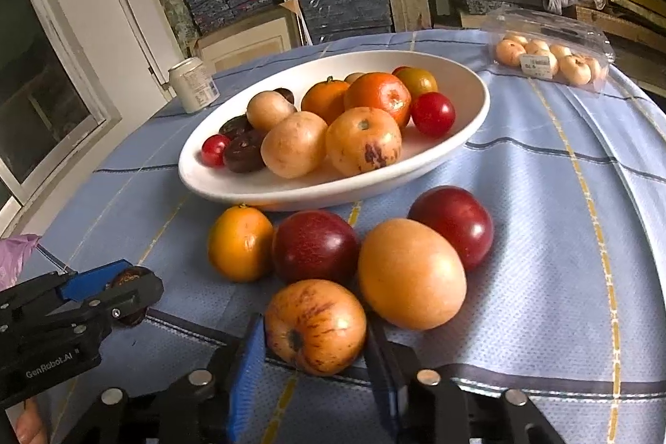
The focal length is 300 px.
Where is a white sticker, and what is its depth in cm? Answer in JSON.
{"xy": [535, 66], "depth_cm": 22.4}
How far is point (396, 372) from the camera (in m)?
0.079
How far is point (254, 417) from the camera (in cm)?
11.6
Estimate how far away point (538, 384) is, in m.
0.085
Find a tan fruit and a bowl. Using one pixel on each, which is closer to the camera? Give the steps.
Tan fruit: pixel (316, 321), depth ≈ 10.5 cm
Bowl: pixel (321, 189), depth ≈ 13.8 cm
Comparison: 10.5 < 13.8
Answer: tan fruit
